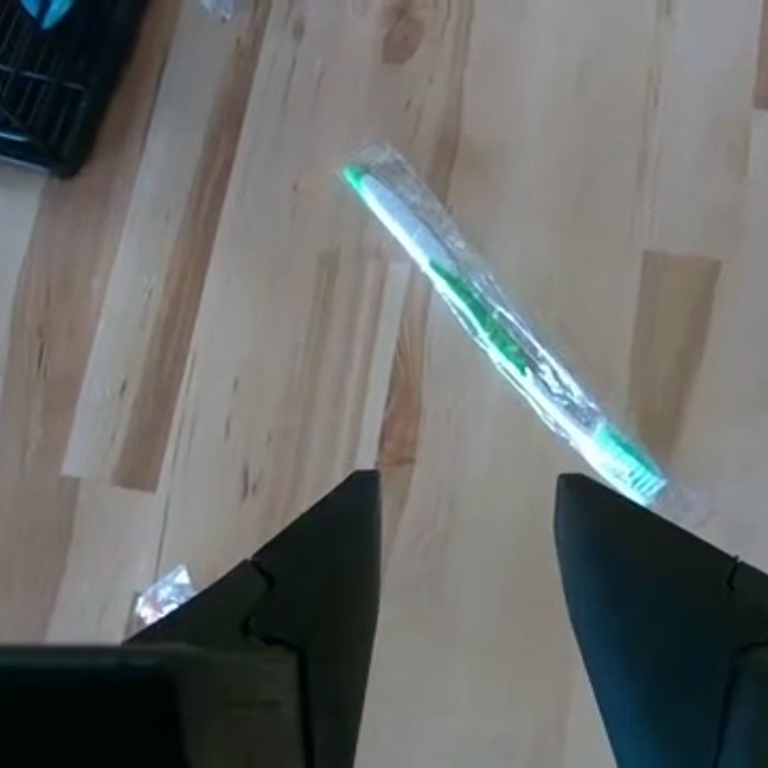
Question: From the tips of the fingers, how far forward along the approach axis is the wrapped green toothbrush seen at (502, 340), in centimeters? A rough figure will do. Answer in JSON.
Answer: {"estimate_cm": 17}

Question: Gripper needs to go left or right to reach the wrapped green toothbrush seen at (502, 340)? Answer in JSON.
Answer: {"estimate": "right"}

